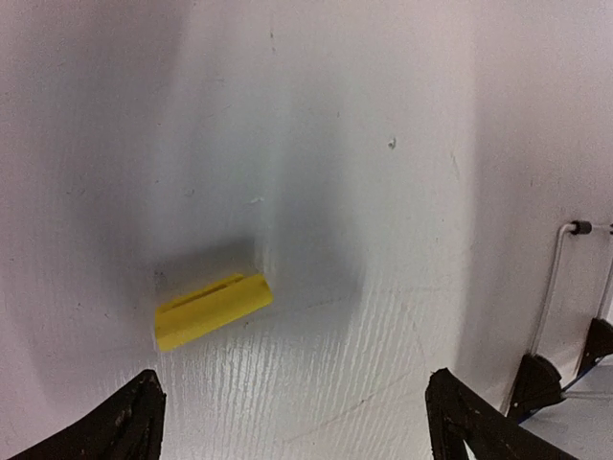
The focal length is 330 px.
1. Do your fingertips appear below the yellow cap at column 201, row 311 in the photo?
yes
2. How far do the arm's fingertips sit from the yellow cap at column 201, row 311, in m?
0.041
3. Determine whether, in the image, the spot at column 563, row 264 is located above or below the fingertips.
above
